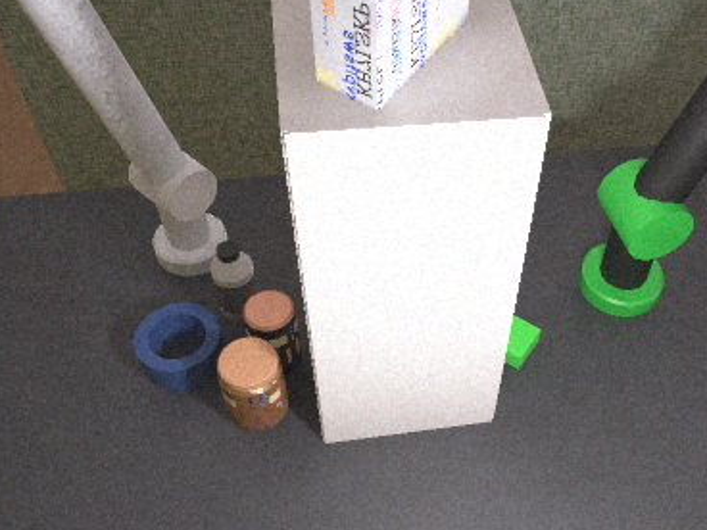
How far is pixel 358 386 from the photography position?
1019 mm

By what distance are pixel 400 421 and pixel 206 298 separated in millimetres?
366

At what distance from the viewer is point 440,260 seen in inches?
33.37

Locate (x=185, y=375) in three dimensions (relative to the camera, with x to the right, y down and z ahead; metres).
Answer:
(-0.220, 0.148, 1.158)

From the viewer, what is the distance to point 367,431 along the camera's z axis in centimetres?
110.7

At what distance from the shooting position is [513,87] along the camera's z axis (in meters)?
0.736

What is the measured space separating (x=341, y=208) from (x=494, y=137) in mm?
156

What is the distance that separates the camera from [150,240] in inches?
53.46

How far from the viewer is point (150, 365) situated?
3.783 feet

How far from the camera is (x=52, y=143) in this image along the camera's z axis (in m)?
1.781

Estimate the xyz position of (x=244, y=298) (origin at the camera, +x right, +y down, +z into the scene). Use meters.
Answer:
(-0.150, 0.048, 1.221)

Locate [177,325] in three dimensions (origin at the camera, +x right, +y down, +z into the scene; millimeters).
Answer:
(-243, 86, 1226)

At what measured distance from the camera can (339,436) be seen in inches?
43.71

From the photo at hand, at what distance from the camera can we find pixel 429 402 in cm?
106.7
